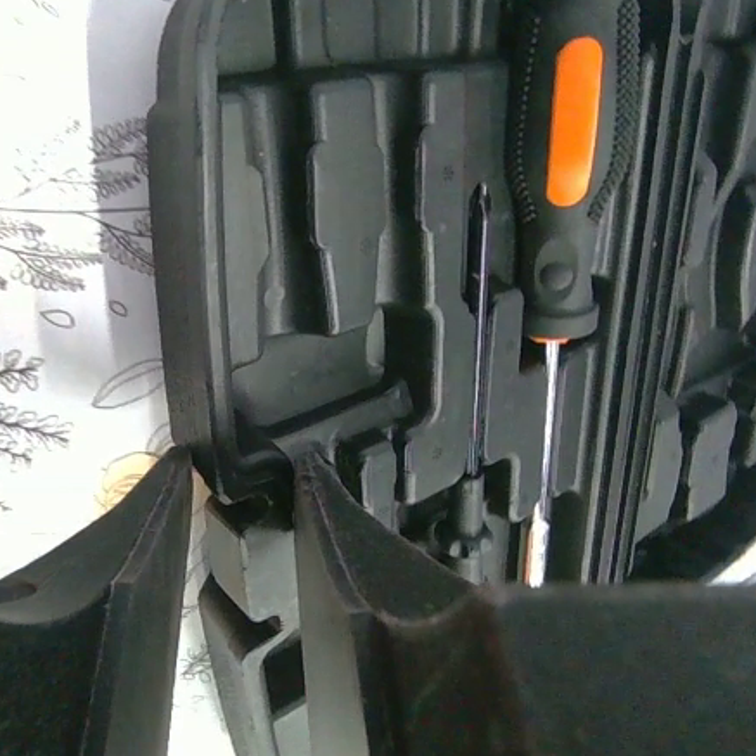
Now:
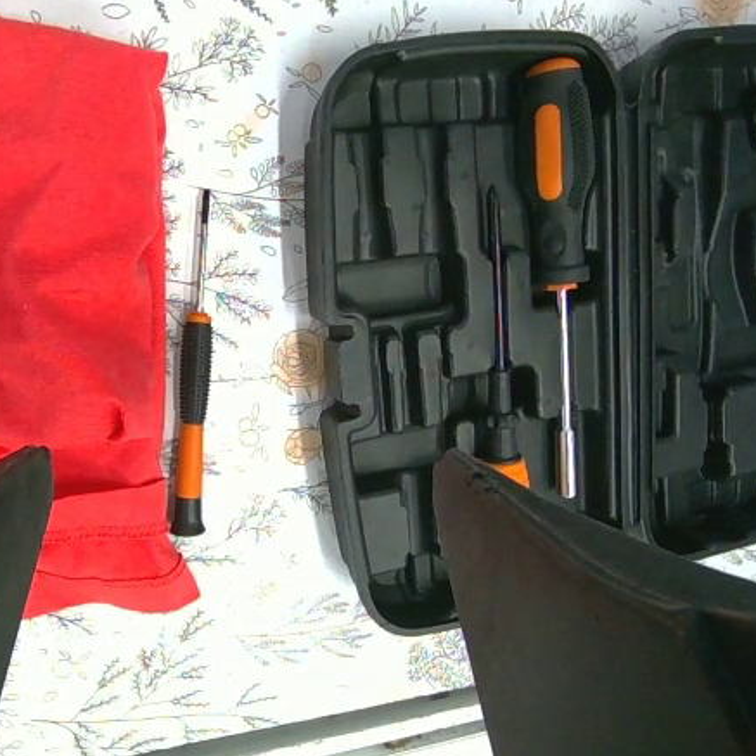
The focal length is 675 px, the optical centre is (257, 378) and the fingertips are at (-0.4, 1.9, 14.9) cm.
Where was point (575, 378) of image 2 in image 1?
[555, 455]
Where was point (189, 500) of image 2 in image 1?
out of view
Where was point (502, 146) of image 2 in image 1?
[491, 106]
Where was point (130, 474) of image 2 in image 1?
out of view
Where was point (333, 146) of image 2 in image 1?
[219, 132]
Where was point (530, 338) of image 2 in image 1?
[511, 418]
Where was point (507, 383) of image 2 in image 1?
[480, 493]
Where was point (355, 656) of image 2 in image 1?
out of view
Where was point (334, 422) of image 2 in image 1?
[239, 652]
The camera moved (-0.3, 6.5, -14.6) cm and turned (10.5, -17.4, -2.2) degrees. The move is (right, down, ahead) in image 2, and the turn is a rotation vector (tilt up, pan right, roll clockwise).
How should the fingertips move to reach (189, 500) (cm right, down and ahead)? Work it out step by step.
Match in image 1: out of view, so can't triangulate
Depth ~ 28.2 cm
Right of the camera = (x - centre x) * depth / focal length = (189 - 257) * 28.2 / 675 = -2.8 cm
Down from the camera = (y - centre y) * depth / focal length = (500 - 378) * 28.2 / 675 = 5.1 cm
Offset = (right, down, depth) - fingertips = (-2.8, 5.1, 28.2) - (-0.4, 1.9, 14.9) = (-2.4, 3.2, 13.3) cm
Between the fingers? no
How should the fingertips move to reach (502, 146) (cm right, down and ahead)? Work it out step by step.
Match in image 1: (491, 106)
Lens distortion: small
Corrected for the turn = (491, 106) rotated by (-10.5, 17.4, 2.2) degrees = (743, 223)
Parallax in x = 743 - 502 = 241 px
Pixels from centre = 743 - 257 = 486 px
Depth = (focal length * move right - pixels from centre * move ahead) / parallax = (675 * (-0.3) - 486 * (-14.6)) / 241 = (-202.5 - (-7095.6)) / 241 = 6893.1 / 241 = 28.6 cm
Right of the camera = (x - centre x) * depth / focal length = (502 - 257) * 28.6 / 675 = 10.4 cm
Down from the camera = (y - centre y) * depth / focal length = (146 - 378) * 28.6 / 675 = -9.8 cm
Offset = (right, down, depth) - fingertips = (10.4, -9.8, 28.6) - (-0.4, 1.9, 14.9) = (10.8, -11.7, 13.7) cm
Between the fingers? no
